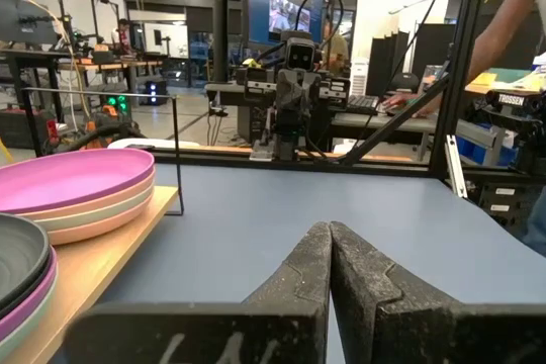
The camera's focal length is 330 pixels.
In the photo, does the grey plate located at (10, 239) appear to the left of the hand?
(A) Yes
(B) No
Answer: A
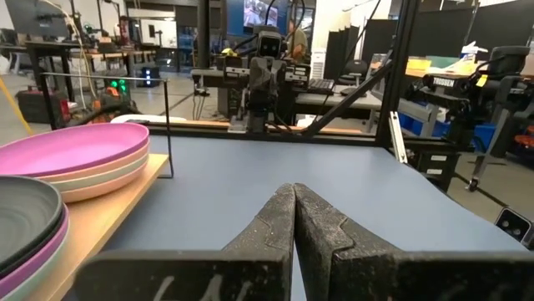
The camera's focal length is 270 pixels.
In the photo, does the dark grey plate located at (30, 199) appear to the left of the hand?
(A) Yes
(B) No
Answer: A
